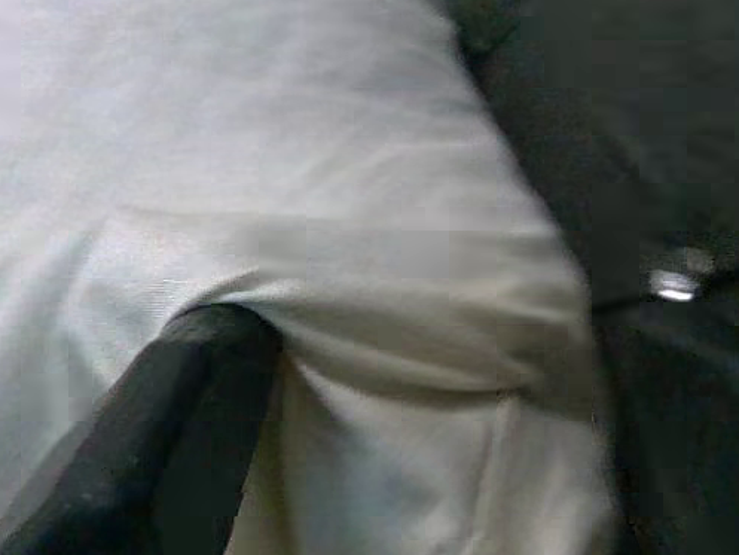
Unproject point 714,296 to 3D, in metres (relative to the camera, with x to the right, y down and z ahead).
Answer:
(0.093, 0.005, 0.157)

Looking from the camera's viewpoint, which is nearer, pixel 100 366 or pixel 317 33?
pixel 100 366

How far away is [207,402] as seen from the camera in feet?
0.234

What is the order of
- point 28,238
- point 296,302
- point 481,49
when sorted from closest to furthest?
point 296,302 → point 28,238 → point 481,49

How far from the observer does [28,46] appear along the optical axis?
0.176 meters

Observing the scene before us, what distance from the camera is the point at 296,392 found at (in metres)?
0.099

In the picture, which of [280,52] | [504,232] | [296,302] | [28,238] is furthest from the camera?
[280,52]

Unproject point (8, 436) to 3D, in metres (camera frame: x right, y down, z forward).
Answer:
(-0.056, 0.025, 0.096)

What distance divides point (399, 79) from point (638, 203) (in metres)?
0.094

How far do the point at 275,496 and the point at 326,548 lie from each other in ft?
0.041

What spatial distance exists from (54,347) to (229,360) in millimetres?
43

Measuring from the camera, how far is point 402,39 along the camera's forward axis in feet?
0.797

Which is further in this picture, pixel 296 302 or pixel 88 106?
pixel 88 106

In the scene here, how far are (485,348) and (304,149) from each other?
0.078m

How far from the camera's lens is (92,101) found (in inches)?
6.26

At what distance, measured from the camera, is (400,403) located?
0.106 meters

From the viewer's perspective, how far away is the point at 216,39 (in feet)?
0.650

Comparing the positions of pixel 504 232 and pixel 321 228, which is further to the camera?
pixel 504 232

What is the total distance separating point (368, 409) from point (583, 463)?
50 mm

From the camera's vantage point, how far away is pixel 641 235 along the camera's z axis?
0.633ft

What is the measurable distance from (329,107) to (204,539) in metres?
0.140

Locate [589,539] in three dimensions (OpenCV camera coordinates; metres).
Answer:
(0.041, 0.049, 0.110)

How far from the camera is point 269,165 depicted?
0.498 ft
